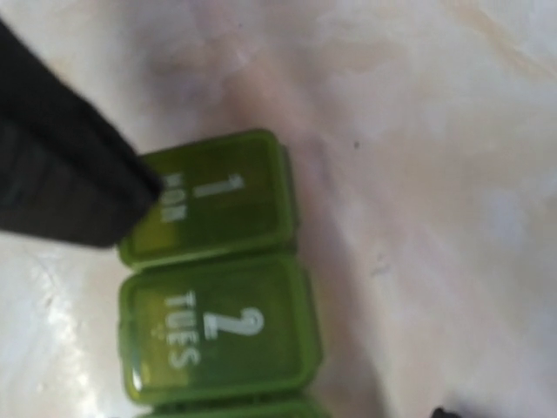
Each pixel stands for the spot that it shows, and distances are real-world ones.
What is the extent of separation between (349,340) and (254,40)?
101mm

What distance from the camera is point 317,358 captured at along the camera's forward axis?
84mm

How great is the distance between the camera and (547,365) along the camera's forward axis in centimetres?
9.7

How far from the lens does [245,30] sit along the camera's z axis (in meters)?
0.15

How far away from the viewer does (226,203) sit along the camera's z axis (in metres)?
0.10

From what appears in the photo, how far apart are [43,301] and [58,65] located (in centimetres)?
9.0

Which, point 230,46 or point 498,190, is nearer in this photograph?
point 498,190

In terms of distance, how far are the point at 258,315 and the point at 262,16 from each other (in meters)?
0.11

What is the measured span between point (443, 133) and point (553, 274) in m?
0.05

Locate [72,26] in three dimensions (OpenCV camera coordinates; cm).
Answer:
(-8.1, -7.4, 16.2)

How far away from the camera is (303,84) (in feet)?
0.45

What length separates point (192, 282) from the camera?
0.298 ft

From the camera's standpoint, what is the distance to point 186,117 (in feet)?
0.45

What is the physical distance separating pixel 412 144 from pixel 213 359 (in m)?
0.08

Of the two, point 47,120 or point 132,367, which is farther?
point 132,367

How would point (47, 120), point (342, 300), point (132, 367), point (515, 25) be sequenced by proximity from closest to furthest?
point (47, 120), point (132, 367), point (342, 300), point (515, 25)

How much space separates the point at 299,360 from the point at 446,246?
0.174ft

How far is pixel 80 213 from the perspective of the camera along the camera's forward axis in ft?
0.17

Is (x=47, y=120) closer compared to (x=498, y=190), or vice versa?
(x=47, y=120)

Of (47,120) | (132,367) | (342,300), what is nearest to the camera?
(47,120)

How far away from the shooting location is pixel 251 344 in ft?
0.28

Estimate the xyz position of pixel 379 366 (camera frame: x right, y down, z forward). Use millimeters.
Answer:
(26, 38, 103)

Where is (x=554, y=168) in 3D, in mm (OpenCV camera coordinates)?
(81, -12, 115)
